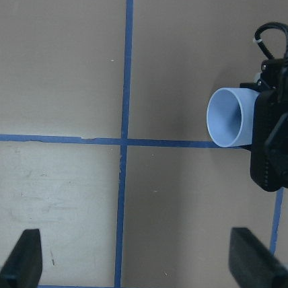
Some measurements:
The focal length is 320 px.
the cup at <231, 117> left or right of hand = right
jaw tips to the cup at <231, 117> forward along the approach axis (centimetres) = 28.0
